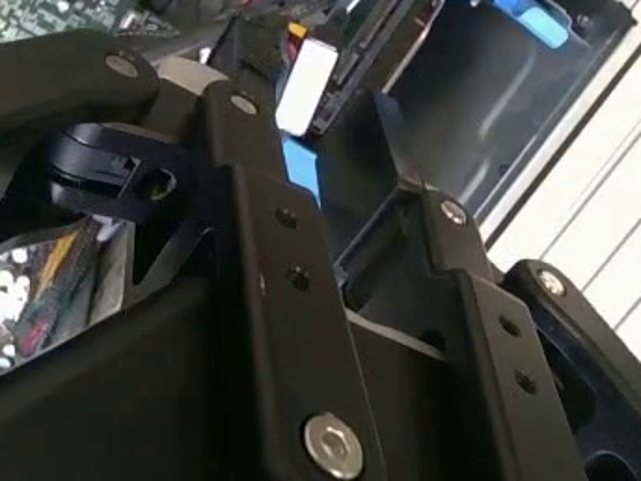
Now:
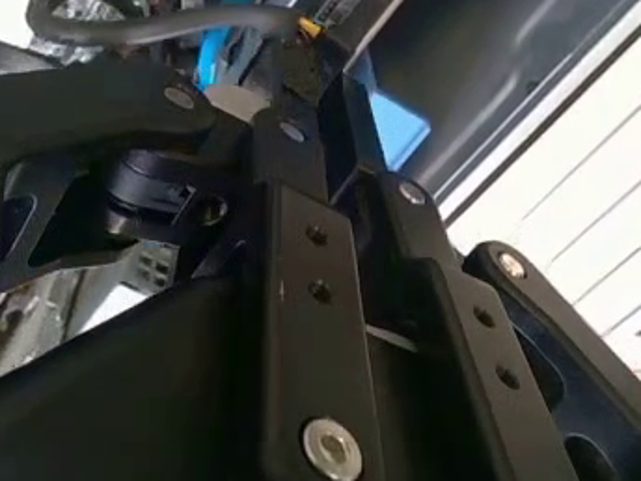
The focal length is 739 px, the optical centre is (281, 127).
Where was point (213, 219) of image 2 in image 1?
moved
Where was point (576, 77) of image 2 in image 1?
[544, 155]
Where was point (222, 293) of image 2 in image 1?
on the gripper
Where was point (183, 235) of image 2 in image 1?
on the gripper
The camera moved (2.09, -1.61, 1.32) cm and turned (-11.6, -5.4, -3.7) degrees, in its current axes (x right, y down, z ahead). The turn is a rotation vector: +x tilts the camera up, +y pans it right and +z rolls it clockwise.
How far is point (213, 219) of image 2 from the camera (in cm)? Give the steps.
Same point in image 1: it moved, so can't triangulate
Depth ≈ 11.3 cm
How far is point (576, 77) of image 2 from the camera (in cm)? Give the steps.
Same point in image 1: (544, 155)
Lens distortion: small
With the camera's turn undone = (544, 155) rotated by (11.6, 5.4, 3.7) degrees = (631, 23)
Parallax in x = 631 - 576 = 55 px
Pixels from centre = 631 - 281 = 350 px
Depth = (focal length × move right - pixels from centre × move ahead) / parallax = (739 × 2.09 - 350 × 1.32) / 55 = (1544.51 - 462) / 55 = 1082.51 / 55 = 19.7 cm
